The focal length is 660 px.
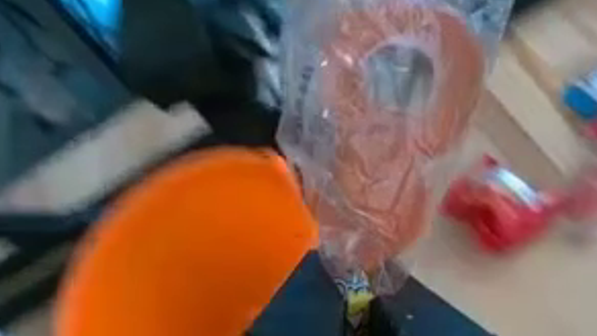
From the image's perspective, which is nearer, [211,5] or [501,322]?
[501,322]

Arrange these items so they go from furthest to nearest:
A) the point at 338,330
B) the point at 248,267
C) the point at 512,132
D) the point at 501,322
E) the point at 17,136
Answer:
the point at 17,136
the point at 512,132
the point at 248,267
the point at 501,322
the point at 338,330

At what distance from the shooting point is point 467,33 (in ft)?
0.297

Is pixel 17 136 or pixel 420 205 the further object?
pixel 17 136

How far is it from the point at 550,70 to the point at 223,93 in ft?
0.800

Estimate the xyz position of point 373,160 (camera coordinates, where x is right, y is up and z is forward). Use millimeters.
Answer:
(10, 1, 92)

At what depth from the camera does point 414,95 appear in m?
0.091

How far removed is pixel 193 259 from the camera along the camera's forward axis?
426 millimetres

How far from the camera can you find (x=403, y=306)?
0.278 feet

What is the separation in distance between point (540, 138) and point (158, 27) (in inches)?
10.83

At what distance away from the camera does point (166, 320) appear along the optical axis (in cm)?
42.5

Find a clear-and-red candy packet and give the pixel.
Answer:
(387, 78)

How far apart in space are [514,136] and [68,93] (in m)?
2.135

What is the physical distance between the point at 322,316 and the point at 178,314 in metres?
0.368

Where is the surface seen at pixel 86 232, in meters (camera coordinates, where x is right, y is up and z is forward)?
(-0.178, -0.054, 0.558)

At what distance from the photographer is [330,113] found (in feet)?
0.305

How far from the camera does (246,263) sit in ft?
1.419

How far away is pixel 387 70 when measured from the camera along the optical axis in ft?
0.298
